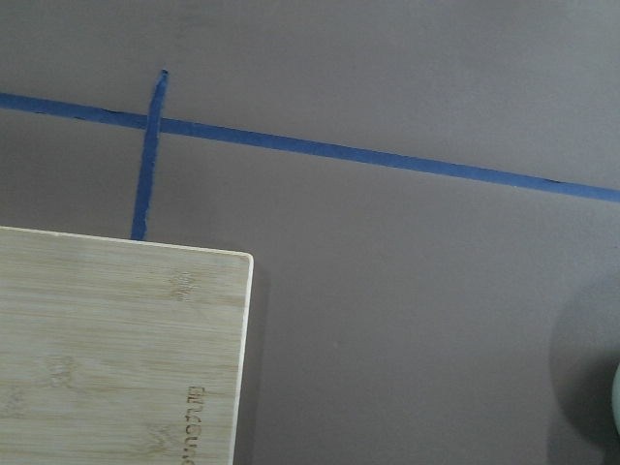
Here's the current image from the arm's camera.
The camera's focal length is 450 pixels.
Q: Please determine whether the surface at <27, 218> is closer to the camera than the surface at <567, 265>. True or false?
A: True.
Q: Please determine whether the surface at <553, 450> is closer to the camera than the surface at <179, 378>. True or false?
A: False.
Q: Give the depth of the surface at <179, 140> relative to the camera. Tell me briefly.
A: Relative to the camera, the surface at <179, 140> sits at a depth of 0.308 meters.
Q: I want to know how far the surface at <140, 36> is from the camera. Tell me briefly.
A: The z-distance from the camera to the surface at <140, 36> is 0.309 meters.
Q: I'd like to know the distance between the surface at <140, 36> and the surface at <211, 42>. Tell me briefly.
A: The Euclidean distance from the surface at <140, 36> to the surface at <211, 42> measures 0.048 meters.
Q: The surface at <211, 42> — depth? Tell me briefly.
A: In this image, the depth of the surface at <211, 42> is roughly 0.318 meters.
